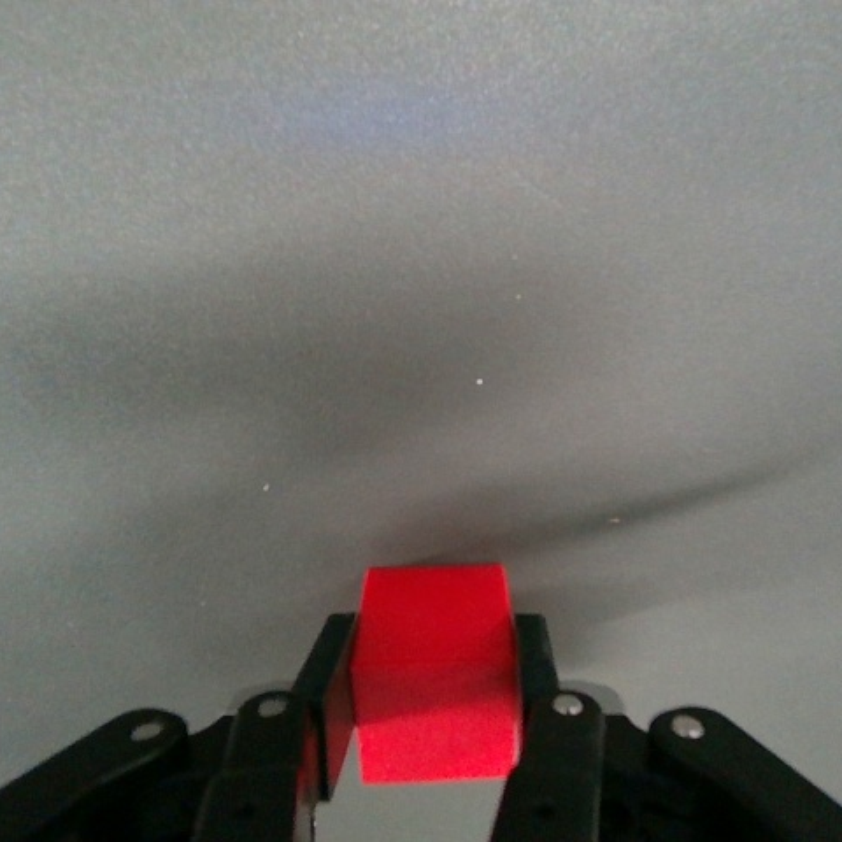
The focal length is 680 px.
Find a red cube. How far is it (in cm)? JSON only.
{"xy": [435, 669], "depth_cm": 13.9}
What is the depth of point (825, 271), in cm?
15.0
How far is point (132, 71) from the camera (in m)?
0.124
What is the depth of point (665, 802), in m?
0.103
